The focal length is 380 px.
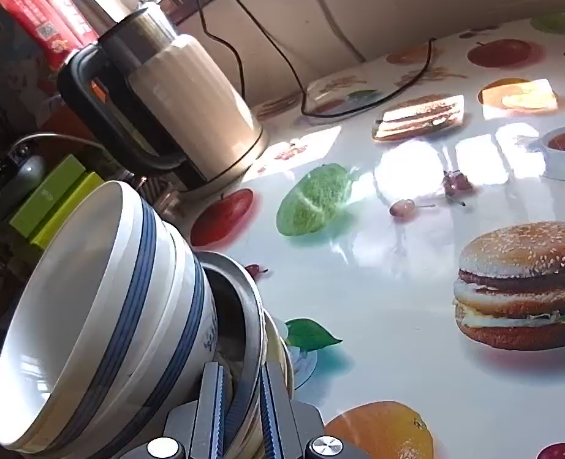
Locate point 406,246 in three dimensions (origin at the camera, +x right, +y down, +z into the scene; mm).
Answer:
(81, 10, 237)

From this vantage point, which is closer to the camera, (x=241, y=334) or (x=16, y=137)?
(x=241, y=334)

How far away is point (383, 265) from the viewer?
9.29 inches

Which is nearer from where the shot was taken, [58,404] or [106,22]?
[58,404]

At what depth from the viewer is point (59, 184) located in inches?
19.88

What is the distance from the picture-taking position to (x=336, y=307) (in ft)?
0.762

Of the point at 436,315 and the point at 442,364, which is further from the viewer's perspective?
the point at 436,315

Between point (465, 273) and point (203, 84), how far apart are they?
341 millimetres

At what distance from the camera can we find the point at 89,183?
522 mm

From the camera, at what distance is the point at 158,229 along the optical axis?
0.117m

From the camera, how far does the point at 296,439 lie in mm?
77

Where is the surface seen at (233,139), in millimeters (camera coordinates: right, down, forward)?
(-57, -108, 439)

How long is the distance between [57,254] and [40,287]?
0.78 inches

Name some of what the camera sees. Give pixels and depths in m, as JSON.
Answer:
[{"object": "steel dish", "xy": [235, 300], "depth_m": 0.144}, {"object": "striped bowls", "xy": [113, 312], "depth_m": 0.087}]

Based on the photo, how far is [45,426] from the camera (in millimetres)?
78

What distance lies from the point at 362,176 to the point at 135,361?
0.262 metres

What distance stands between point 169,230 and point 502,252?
7.10 inches

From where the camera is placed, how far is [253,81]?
24.45 inches
